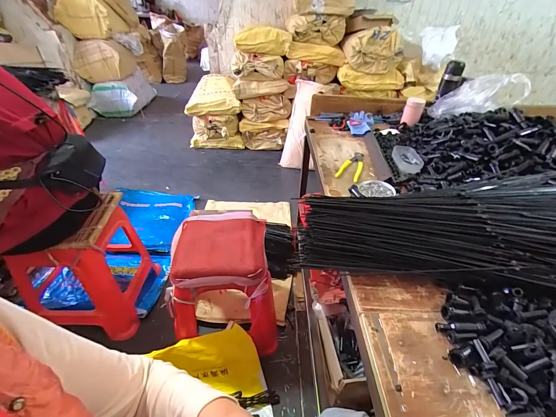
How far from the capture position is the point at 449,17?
2.050 metres

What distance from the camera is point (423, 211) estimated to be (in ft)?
1.652

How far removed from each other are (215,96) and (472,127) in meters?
1.863

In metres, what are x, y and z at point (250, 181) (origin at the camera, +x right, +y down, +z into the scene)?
(-0.204, -0.201, 2.062)

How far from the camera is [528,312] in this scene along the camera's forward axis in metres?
0.409

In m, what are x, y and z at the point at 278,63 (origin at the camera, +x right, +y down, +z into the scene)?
(0.002, -1.030, 1.991)

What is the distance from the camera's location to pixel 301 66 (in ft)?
6.597

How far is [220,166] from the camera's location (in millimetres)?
2177

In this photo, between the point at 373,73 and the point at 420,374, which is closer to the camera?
the point at 420,374

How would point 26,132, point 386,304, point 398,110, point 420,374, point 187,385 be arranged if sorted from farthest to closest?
1. point 398,110
2. point 26,132
3. point 386,304
4. point 420,374
5. point 187,385

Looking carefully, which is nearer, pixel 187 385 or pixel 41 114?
pixel 187 385

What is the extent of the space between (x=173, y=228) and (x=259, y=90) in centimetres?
123.8

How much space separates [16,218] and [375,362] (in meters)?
0.934

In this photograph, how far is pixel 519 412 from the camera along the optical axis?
13.23 inches

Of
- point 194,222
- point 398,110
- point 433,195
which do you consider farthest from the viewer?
point 398,110

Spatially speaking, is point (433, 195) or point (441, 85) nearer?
point (433, 195)

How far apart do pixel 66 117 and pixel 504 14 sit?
2.872 meters

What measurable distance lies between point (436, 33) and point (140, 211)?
220.7 centimetres

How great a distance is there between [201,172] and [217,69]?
1.062 metres

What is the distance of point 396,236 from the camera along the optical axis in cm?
49.3

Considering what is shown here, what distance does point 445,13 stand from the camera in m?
2.033

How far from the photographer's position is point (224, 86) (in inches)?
89.70

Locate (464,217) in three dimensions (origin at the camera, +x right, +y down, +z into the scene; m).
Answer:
(0.328, 0.015, 0.489)
